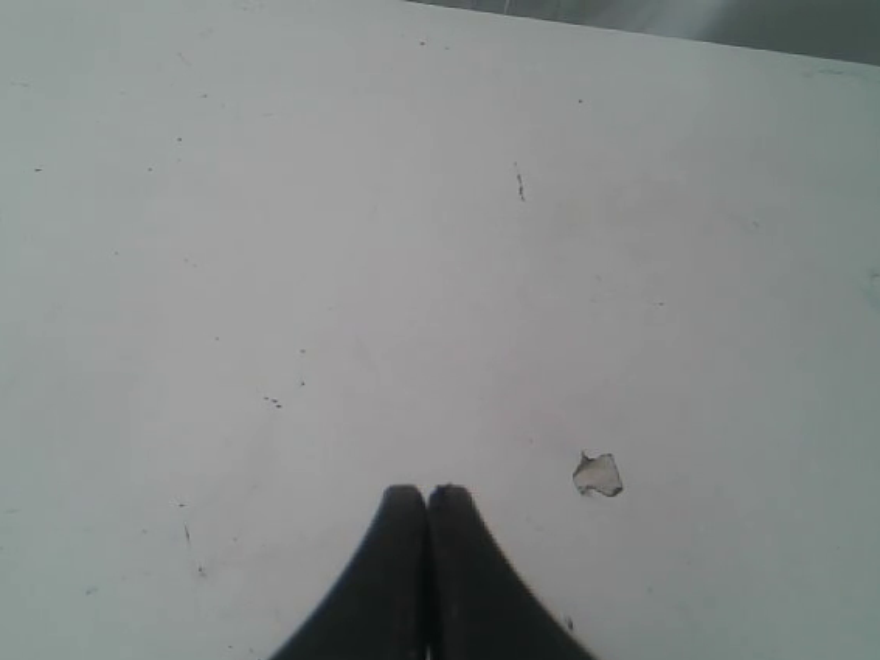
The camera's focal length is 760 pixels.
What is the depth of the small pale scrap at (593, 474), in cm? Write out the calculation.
Real size ≈ 1.9 cm
Opposite edges: (573, 473), (619, 476)
Apparent size = √((619 − 573)² + (476 − 473)²) = 46 px
Depth = focal length × real size / apparent size = 760 × 1.9 / 46 = 31.4 cm
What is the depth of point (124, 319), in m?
0.33
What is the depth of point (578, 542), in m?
0.28
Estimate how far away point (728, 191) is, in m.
0.46
